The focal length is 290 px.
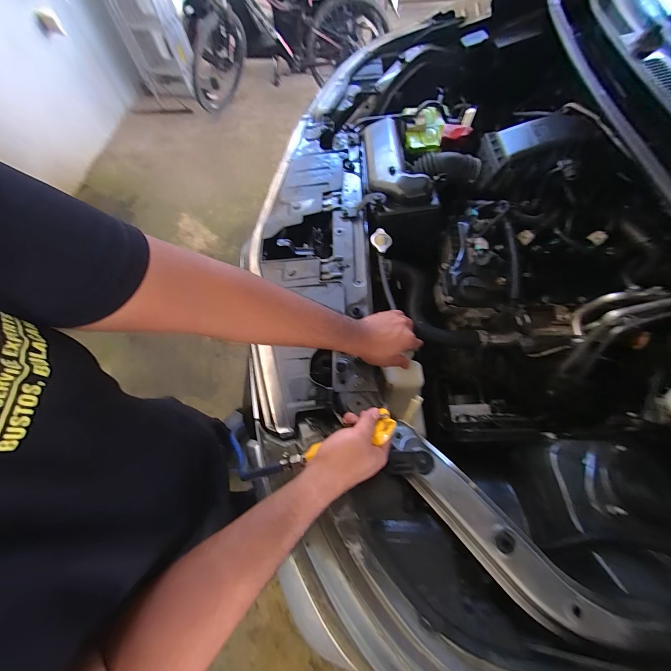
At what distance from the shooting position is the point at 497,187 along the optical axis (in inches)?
26.66

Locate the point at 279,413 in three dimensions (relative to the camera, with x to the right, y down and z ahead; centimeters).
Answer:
(-9.4, 13.0, 48.6)

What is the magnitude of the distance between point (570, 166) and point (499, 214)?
0.164 meters

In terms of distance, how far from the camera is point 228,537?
0.306 meters

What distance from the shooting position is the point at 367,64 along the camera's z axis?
92.3 cm

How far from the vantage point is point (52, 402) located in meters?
0.190

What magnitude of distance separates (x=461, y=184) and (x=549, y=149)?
0.635 ft

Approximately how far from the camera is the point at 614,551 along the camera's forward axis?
0.439 m

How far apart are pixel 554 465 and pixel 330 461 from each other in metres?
0.455

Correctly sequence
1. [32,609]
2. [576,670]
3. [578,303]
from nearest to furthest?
1. [32,609]
2. [576,670]
3. [578,303]

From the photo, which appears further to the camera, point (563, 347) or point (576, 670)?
point (563, 347)

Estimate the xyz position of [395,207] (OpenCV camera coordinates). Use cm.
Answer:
(13.4, -28.6, 65.4)

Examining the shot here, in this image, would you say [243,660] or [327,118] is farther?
[243,660]

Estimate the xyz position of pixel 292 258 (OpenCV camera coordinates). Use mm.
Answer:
(-95, -170, 649)

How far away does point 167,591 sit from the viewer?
0.270 m

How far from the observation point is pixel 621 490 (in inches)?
19.22

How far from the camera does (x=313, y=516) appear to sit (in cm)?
31.6

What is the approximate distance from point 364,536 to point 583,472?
439 mm

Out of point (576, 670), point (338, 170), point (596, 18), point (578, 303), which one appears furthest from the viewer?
point (596, 18)

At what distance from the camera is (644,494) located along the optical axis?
0.471m

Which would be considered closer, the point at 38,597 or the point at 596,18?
the point at 38,597

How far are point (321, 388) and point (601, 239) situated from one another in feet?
2.384

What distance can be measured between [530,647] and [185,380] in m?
1.483
